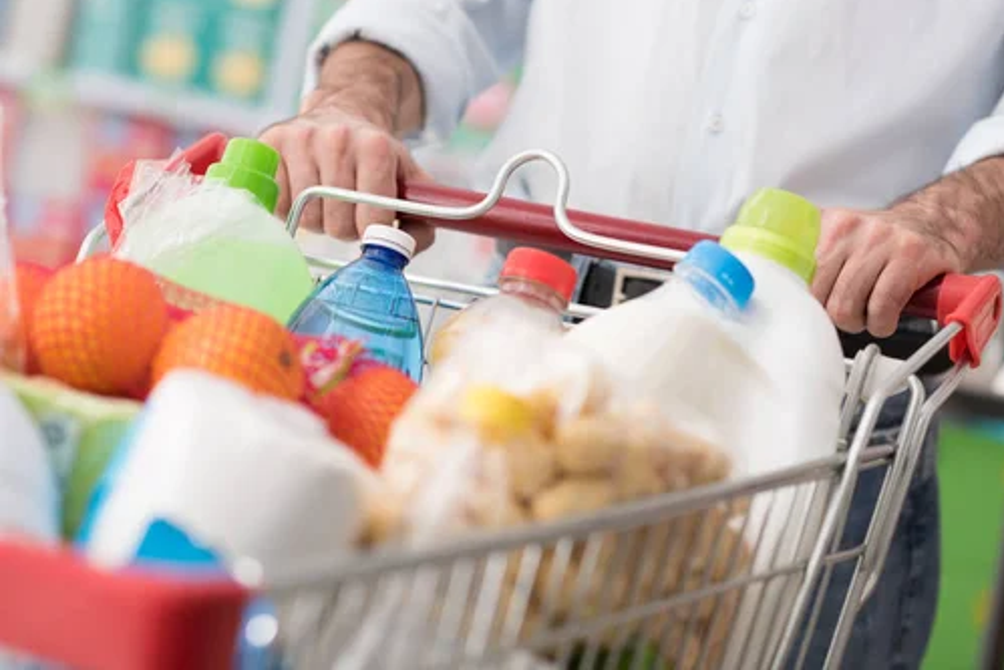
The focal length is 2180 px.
What depth does the camera see the red plastic grip at pixel (x=544, y=232) at (millimetres)?
Roughly 1427 millimeters.
distance the plastic detergent bottle at pixel (x=789, y=326) and the red plastic grip at pixel (x=544, y=232)
Use millimetres.
Roughly 298 millimeters.
Distance from the spot at pixel (x=184, y=510) to the spot at pixel (x=510, y=439) (millimetres)?
Roughly 147 millimeters.
Distance between the spot at pixel (x=238, y=234) and the spot at pixel (x=807, y=508) please
Use millimetres.
Roughly 416 millimeters.
Determine whether the spot at pixel (x=807, y=508) or the spot at pixel (x=238, y=234) is closer to the camera.
The spot at pixel (x=807, y=508).
For this image, is the camera closer to the plastic detergent bottle at pixel (x=789, y=326) or not, when compared with the spot at pixel (x=510, y=439)?
No.
